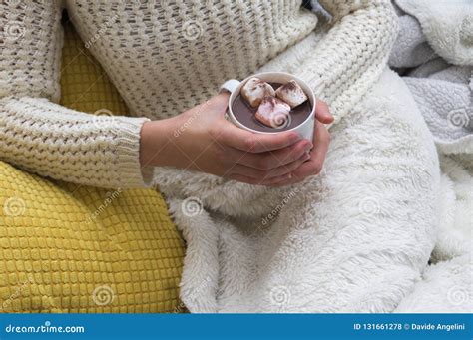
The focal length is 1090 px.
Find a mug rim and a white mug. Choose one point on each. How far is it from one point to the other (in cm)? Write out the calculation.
Mug rim: at (262, 75), depth ~ 108.9 cm
White mug: at (273, 79), depth ~ 109.5 cm
Offset across the image ~ 1.2 cm
Depth offset = 109.5 - 108.9 = 0.6 cm
Straight-line distance = sqrt(offset across the image**2 + depth offset**2) = sqrt(1.2**2 + 0.6**2) = 1.3 cm
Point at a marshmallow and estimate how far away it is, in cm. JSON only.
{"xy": [273, 113], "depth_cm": 105.4}
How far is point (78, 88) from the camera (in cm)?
124.4
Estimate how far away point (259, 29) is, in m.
1.19
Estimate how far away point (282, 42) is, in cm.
121.3
